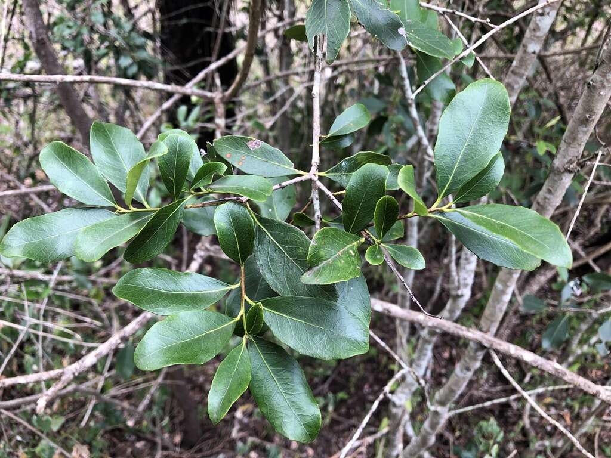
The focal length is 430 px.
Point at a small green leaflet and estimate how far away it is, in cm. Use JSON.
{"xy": [508, 235], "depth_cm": 19.8}
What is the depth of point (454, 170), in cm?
23.2
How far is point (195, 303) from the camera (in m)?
0.244
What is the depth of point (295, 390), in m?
0.229
